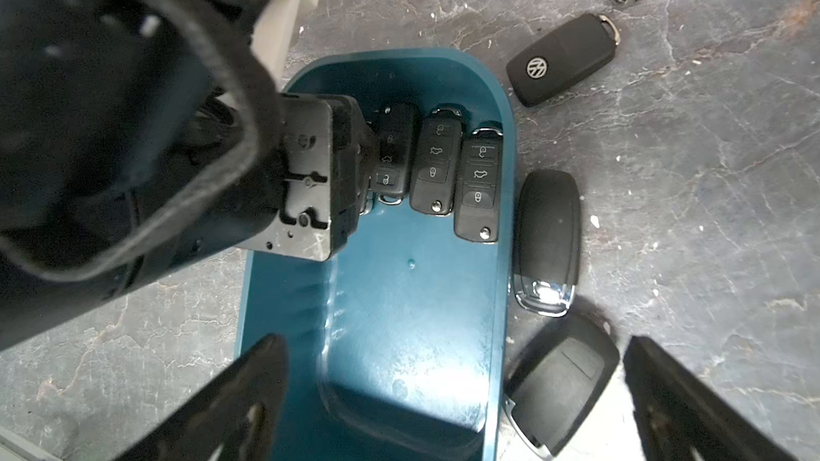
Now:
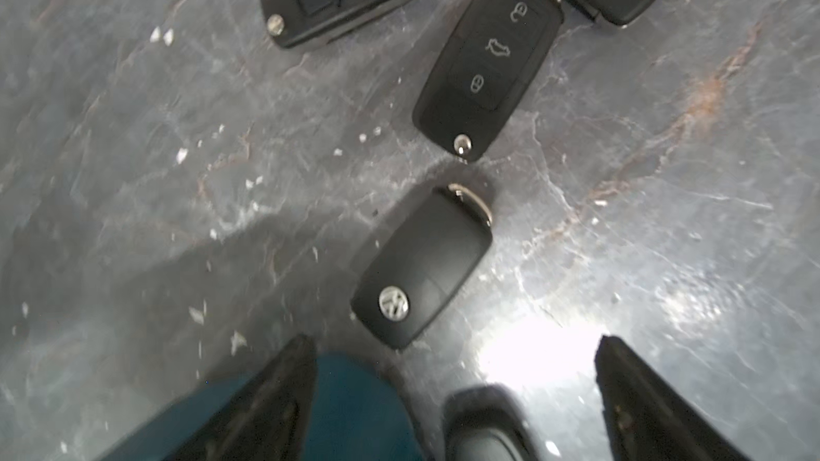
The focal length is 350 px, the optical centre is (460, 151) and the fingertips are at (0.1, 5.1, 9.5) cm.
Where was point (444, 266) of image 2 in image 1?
[579, 53]
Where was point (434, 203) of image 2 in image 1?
[585, 18]
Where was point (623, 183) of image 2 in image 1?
[718, 53]
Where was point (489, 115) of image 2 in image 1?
out of view
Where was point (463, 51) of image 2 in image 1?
out of view
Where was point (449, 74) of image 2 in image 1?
out of view
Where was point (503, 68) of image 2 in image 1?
out of view
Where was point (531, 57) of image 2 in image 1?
out of view
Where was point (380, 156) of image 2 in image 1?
out of view
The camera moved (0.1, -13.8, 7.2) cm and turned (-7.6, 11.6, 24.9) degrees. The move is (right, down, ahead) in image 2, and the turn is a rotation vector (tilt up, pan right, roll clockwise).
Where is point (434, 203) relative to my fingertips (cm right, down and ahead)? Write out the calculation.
Same point in image 1: (585, 18)
Lens distortion: small
Corrected for the turn = (585, 18) rotated by (7.6, -11.6, -24.9) degrees = (439, -59)
Shift in y = -59 - 203 = -262 px
Pixels from centre = -59 - 151 = -210 px
Depth = (focal length × move down - pixels from centre × move ahead) / shift = (350 × (-13.8) - (-210) × 7.2) / (-262) = (-4830 - (-1512)) / (-262) = -3318 / (-262) = 12.7 cm
Right of the camera = (x - centre x) × depth / focal length = (434 - 460) × 12.7 / 350 = -0.9 cm
Down from the camera = (y - centre y) × depth / focal length = (203 - 151) × 12.7 / 350 = 1.9 cm
Offset = (right, down, depth) - fingertips = (-0.9, 1.9, 12.7) - (0.1, 5.1, 9.5) = (-1.0, -3.2, 3.2) cm
Is that point where the fingertips would close? no
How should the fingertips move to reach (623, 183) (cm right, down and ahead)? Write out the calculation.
Same point in image 1: (718, 53)
Lens distortion: small
Corrected for the turn = (718, 53) rotated by (7.6, -11.6, -24.9) degrees = (567, -67)
Shift in y = -67 - 183 = -250 px
Pixels from centre = -67 - 151 = -218 px
Depth = (focal length × move down - pixels from centre × move ahead) / shift = (350 × (-13.8) - (-218) × 7.2) / (-250) = (-4830 - (-1569.6)) / (-250) = -3260.4 / (-250) = 13.0 cm
Right of the camera = (x - centre x) × depth / focal length = (623 - 460) × 13.0 / 350 = 6.1 cm
Down from the camera = (y - centre y) × depth / focal length = (183 - 151) × 13.0 / 350 = 1.2 cm
Offset = (right, down, depth) - fingertips = (6.1, 1.2, 13.0) - (0.1, 5.1, 9.5) = (6.0, -3.9, 3.5) cm
Is that point where the fingertips would close? no
